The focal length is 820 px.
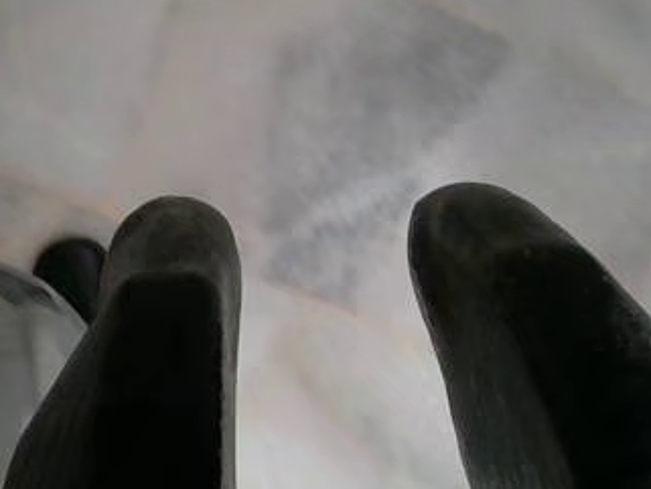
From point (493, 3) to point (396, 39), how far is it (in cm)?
8.4

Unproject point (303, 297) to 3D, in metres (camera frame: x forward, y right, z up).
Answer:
(0.655, -0.019, -0.041)

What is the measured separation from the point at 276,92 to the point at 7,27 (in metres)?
0.212

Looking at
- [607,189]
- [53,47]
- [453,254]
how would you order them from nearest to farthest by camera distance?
[453,254]
[53,47]
[607,189]

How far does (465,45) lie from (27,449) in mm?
634

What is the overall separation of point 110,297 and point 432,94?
0.603 m

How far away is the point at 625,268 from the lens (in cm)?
70.6

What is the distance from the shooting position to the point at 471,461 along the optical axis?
89 mm

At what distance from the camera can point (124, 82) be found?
0.610 m

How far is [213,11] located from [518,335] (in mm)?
586

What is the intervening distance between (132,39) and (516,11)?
305 millimetres

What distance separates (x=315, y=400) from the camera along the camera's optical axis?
66.6 centimetres

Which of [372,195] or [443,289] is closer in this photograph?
[443,289]

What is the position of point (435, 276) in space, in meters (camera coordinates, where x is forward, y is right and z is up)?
(0.095, 0.012, -0.004)

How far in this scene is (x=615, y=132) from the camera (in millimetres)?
690

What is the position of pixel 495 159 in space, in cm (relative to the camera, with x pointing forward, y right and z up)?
(67.2, 13.4, 6.9)

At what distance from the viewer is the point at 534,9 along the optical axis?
66.6 cm

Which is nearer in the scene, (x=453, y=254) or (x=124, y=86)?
(x=453, y=254)

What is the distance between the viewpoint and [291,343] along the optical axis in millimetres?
657

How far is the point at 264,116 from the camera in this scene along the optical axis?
63.3 centimetres

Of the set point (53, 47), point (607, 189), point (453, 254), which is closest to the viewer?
point (453, 254)

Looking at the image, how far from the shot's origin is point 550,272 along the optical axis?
0.247 feet

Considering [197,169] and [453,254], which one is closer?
[453,254]
